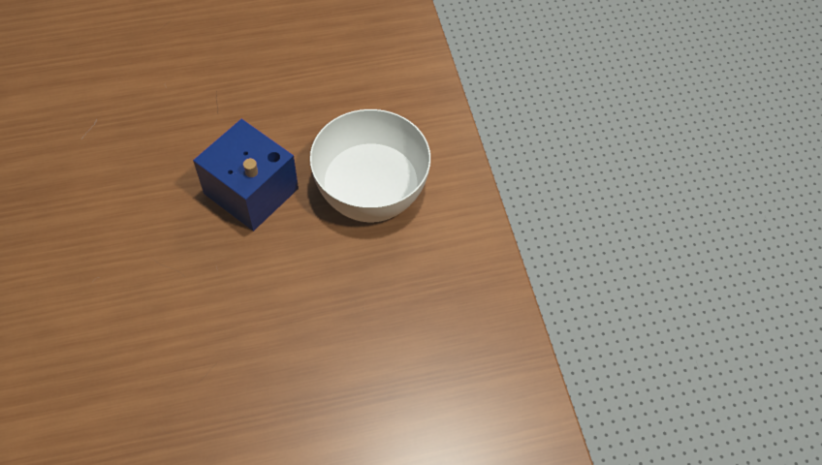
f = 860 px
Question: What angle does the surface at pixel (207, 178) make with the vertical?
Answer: 0°.

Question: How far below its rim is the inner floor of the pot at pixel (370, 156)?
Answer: 39 millimeters.

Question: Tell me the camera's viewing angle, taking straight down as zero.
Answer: 31°.

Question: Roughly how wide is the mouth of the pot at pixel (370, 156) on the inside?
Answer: 105 millimeters.

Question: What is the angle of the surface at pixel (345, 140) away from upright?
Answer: 21°.

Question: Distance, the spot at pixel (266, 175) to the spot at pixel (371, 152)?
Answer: 118 millimeters.

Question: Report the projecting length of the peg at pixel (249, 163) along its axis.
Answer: 13 millimeters.

